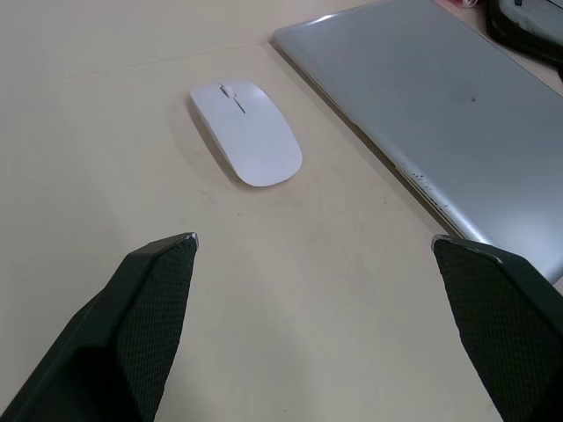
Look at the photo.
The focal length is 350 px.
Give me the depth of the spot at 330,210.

Approximately 0.238 metres.

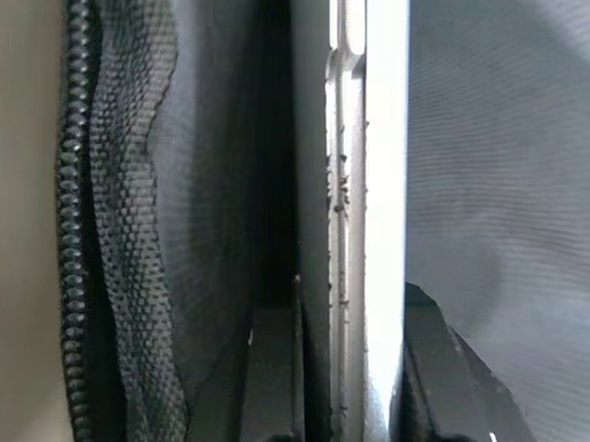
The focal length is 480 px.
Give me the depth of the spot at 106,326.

Approximately 0.072 metres.

